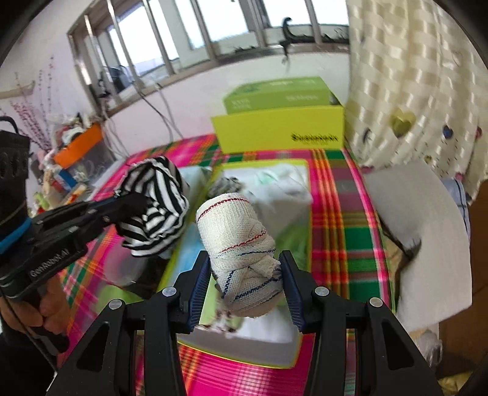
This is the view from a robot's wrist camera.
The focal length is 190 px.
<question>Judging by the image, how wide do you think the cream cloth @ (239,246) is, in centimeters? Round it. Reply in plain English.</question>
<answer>Measured across, the cream cloth @ (239,246) comes to 4 cm.</answer>
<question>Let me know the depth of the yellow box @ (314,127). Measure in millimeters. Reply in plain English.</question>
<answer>The z-distance from the camera to the yellow box @ (314,127) is 321 mm.</answer>
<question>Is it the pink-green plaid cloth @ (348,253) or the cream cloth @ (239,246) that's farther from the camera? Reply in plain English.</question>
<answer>Of the pair the pink-green plaid cloth @ (348,253) and the cream cloth @ (239,246), the one farther out is the pink-green plaid cloth.</answer>
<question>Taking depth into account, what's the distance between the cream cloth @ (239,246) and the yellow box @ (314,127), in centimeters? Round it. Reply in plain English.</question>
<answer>distance from the cream cloth @ (239,246) to the yellow box @ (314,127) is roughly 31 cm</answer>
